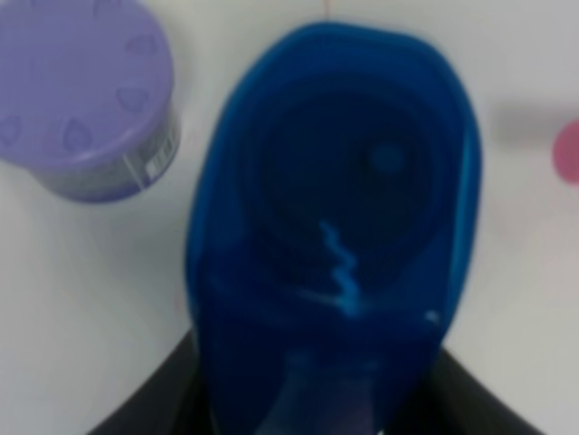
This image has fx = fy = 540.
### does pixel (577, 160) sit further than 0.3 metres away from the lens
No

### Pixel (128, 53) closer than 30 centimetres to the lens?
Yes

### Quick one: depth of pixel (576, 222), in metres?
0.234

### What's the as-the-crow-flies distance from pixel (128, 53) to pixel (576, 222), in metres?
0.192

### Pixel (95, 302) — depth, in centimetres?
21.2

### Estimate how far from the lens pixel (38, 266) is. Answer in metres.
0.216

